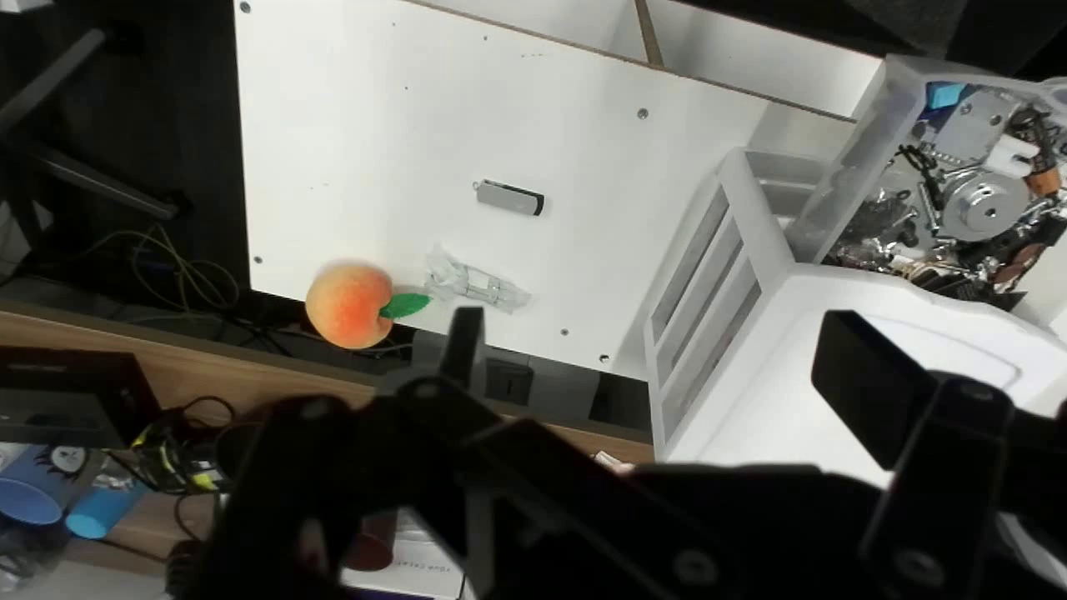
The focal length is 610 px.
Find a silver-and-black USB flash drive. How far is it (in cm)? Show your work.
Location: (511, 198)
Opposite edges: (473, 187), (543, 207)
Apparent size = √((543 - 473)² + (207 - 187)²) = 73 px
Physical size ≈ 6.0 cm
Depth = focal length · physical size / apparent size = 610 · 6.0 / 73 = 50.1 cm
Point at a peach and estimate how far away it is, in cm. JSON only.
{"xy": [348, 306], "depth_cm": 51.6}
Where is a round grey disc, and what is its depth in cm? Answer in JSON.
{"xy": [988, 207], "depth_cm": 34.8}
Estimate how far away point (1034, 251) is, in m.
0.370
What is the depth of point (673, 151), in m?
0.475
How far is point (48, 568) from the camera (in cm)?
106.7
